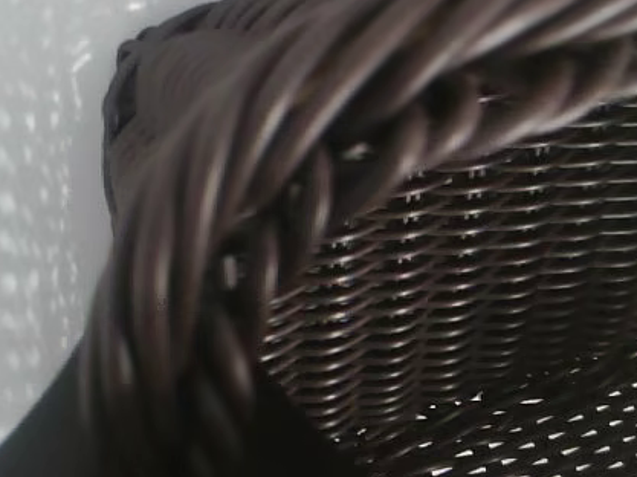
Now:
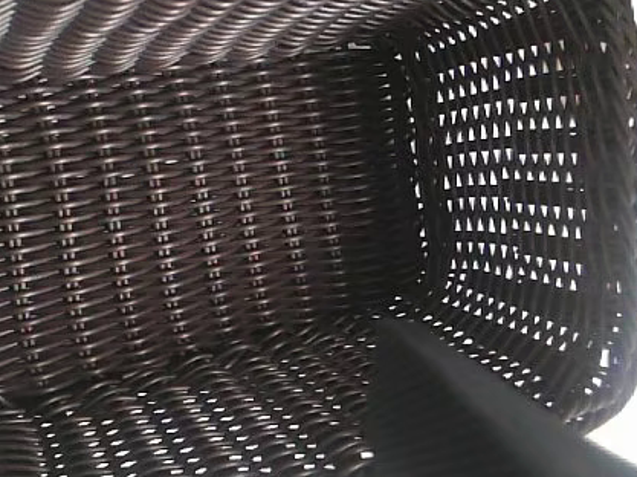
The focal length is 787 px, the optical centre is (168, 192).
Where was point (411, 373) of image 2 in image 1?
on the gripper
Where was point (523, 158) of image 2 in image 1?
out of view
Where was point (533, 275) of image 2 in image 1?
out of view
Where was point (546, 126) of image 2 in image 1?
out of view
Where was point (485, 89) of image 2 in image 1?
out of view
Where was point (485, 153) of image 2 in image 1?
out of view
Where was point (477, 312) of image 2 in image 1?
out of view
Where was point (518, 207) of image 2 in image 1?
out of view
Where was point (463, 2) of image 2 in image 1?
out of view
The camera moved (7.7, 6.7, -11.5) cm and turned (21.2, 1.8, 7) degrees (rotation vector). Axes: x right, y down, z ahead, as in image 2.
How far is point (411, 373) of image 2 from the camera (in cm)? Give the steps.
In image 1: it moves with the camera, so can't triangulate
Estimated depth ≈ 10.7 cm
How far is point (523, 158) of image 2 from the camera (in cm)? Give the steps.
In image 1: out of view, so can't triangulate
Estimated depth ≈ 33.0 cm
